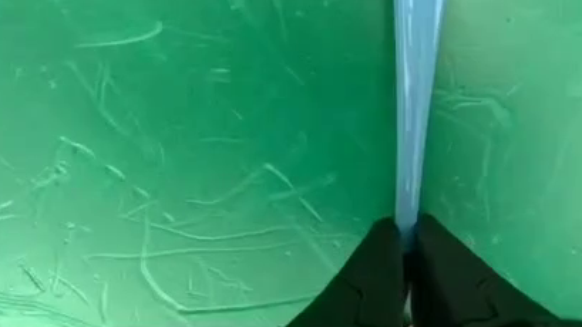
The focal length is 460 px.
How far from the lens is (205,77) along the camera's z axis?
0.311 ft

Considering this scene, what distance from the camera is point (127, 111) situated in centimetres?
9.8

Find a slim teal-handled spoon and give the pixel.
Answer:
(419, 60)

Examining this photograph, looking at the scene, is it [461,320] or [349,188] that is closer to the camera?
[461,320]

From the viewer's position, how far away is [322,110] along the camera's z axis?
0.313 feet

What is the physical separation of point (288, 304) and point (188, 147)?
4.6cm

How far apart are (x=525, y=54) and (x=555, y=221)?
41mm

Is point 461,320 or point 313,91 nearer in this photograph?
point 461,320

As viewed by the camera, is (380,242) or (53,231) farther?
(53,231)

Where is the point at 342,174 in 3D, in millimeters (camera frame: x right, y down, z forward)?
(11, 2, 101)

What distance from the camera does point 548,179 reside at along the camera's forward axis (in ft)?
0.323

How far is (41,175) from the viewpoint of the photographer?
105mm

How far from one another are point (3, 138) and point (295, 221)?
6.3cm

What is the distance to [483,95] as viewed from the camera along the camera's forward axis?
9.2 centimetres

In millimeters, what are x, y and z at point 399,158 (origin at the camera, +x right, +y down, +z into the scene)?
(24, -1, 98)

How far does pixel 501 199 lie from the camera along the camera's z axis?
0.101m

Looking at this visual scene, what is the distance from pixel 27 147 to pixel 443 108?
87 mm

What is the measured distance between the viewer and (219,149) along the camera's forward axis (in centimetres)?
10.0
